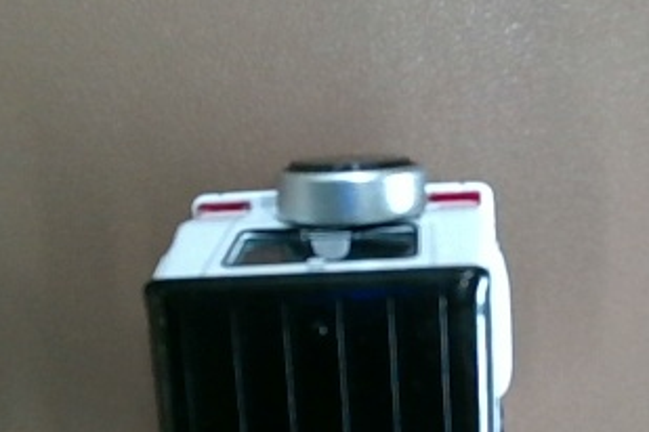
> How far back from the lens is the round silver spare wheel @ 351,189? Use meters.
0.112
